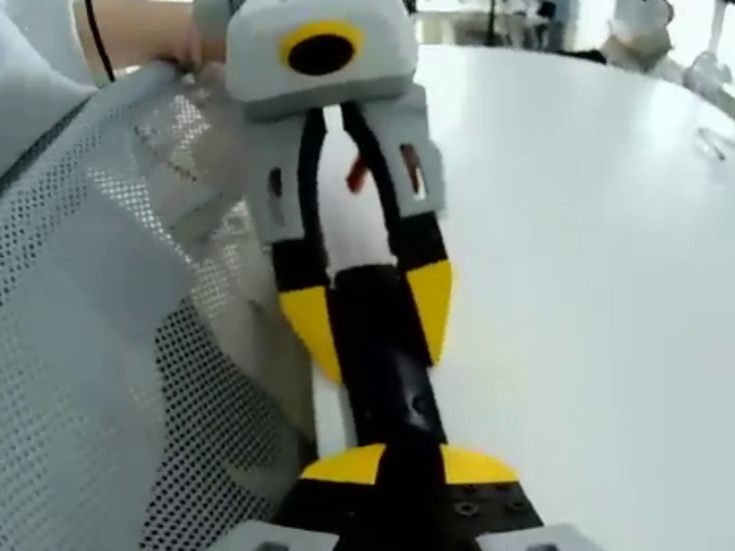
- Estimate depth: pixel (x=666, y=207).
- It's roughly 0.213 m from the lens.
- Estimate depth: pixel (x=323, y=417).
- It's roughly 0.144 m from the lens.
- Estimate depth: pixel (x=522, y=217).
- It's roughly 0.217 m from the lens.
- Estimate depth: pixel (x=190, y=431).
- It's roughly 0.138 m from the lens.
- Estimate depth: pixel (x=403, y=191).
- It's roughly 0.133 m from the lens.
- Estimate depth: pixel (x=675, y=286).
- It's roughly 0.161 m from the lens.
